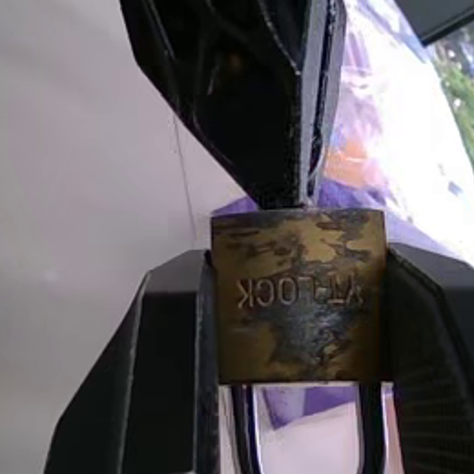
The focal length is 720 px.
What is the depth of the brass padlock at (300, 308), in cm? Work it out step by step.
Actual size ≈ 2.2 cm
Endpoints: (299, 210), (302, 382)
Size in pixels = sqrt((302 - 299)^2 + (382 - 210)^2) = 172 px
Distance = focal length * actual size / size in pixels = 720 * 2.2 / 172 = 9.2 cm
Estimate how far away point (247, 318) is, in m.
0.095
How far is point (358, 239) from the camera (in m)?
0.094
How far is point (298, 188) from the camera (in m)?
0.096
